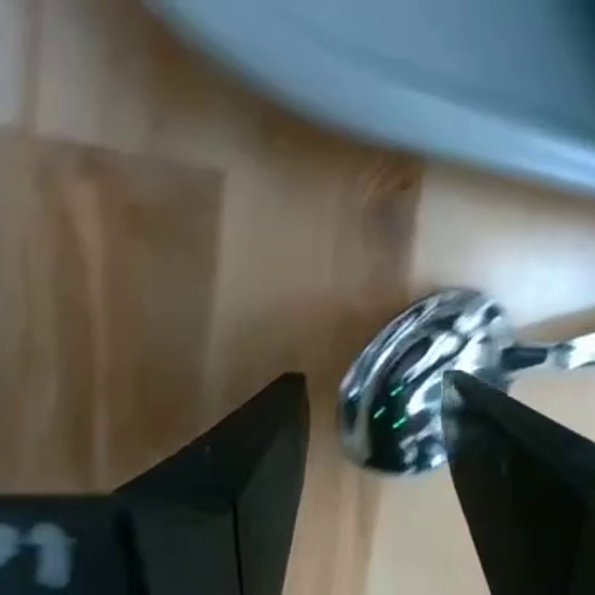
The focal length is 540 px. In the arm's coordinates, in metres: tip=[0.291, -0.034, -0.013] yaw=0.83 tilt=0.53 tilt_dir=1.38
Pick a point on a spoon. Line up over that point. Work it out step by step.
Spoon: pixel (430, 379)
Spot straight below the gripper: (375, 396)
Error right in the image ~ 0.007 m
Error up in the image ~ 0.005 m
Image right, in the arm's axes = (cos(yaw), sin(yaw)) = (cos(0.83), sin(0.83)) = (0.675, 0.738)
Image up, in the arm's axes = (-sin(yaw), cos(yaw)) = (-0.738, 0.675)
Move = error right * image right + error up * image up = 0.007 * (0.675, 0.738) + 0.005 * (-0.738, 0.675) = (0.001, 0.009) m
Goal = tip + move = (0.291, -0.034) + (0.001, 0.009) = (0.292, -0.025) m
Length of the move = sqrt(0.001**2 + 0.009**2) = 0.009 m
Lined up already (within 0.02 m)? 0.009 < 0.02, so yes
